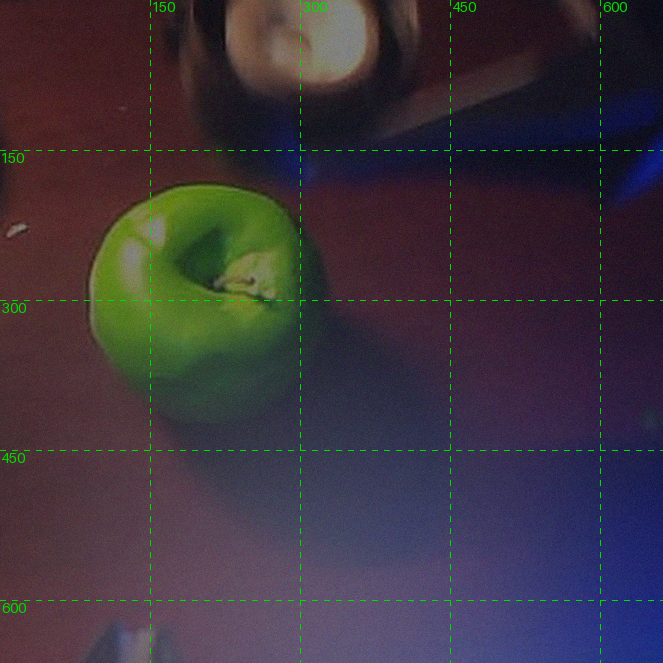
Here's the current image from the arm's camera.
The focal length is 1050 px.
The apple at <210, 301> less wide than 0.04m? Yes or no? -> no
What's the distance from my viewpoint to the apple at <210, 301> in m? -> 0.333
